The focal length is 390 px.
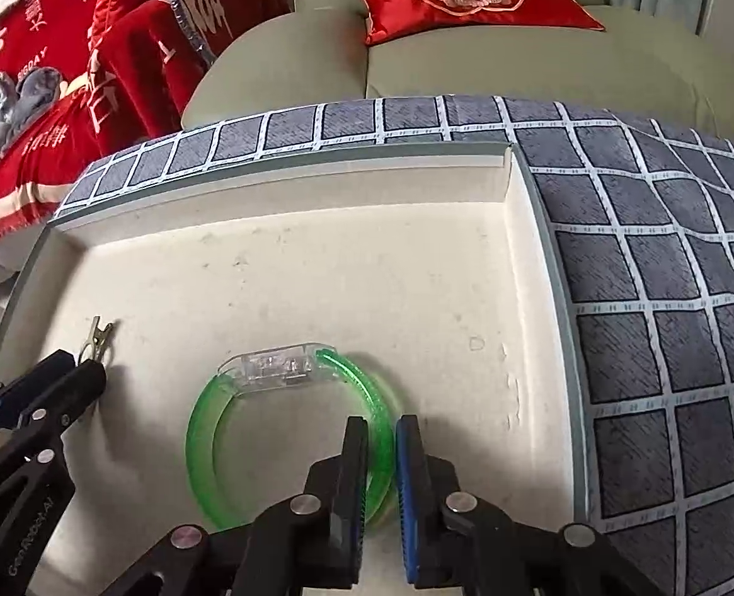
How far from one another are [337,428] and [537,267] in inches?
3.59

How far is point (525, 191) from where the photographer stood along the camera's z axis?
13.8 centimetres

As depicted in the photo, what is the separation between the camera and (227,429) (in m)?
0.137

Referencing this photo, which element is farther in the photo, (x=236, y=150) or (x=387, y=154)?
(x=236, y=150)

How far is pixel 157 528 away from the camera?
11.9cm

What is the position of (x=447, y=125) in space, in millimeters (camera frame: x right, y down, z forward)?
(48, -106, 216)

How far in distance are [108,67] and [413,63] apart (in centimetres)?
53.6

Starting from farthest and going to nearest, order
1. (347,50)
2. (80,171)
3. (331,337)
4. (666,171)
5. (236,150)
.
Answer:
(80,171) > (347,50) > (236,150) > (666,171) > (331,337)

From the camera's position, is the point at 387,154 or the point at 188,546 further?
the point at 387,154

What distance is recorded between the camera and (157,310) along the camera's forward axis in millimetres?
175

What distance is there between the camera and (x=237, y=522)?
0.386 feet

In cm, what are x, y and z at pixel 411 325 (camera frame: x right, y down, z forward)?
(1.7, 1.1, 14.9)

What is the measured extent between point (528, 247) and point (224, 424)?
0.442 ft

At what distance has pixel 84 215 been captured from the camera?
7.68 inches

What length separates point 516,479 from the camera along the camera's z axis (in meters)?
0.114

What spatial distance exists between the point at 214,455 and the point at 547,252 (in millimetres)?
143

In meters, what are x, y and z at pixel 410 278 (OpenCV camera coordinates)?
(0.018, -0.008, 0.160)

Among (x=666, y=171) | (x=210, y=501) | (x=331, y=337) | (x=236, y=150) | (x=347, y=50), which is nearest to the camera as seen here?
(x=210, y=501)

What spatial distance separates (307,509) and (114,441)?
0.128 metres

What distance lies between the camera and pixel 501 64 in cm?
42.6

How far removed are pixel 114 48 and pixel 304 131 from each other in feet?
1.883

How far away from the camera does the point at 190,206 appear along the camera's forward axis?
0.189m

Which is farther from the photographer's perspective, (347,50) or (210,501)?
(347,50)
